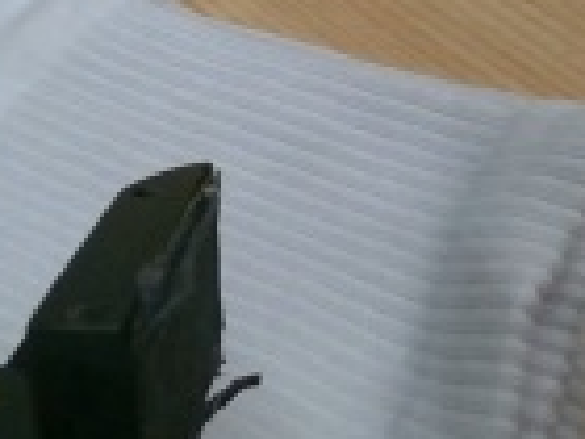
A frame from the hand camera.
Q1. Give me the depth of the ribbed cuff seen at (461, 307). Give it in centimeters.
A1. 12.7 cm

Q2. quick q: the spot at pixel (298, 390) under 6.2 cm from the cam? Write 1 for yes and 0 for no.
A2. 0

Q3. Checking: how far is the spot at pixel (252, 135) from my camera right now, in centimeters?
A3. 15.3 cm

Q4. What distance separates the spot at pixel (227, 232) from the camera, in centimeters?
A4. 14.7 cm

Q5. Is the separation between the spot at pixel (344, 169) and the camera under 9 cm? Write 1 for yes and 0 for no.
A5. 0

